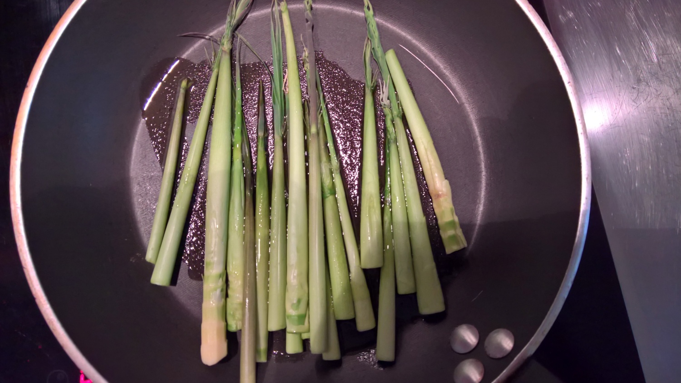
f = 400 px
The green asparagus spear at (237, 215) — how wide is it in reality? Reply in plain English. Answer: 0.3in or so.
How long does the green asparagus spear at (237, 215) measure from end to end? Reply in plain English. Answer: I'd say 6.0in.
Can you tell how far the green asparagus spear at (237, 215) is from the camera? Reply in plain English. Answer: 8.5in, roughly.
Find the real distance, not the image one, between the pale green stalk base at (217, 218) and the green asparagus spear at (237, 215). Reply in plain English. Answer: Just about 0.4in.
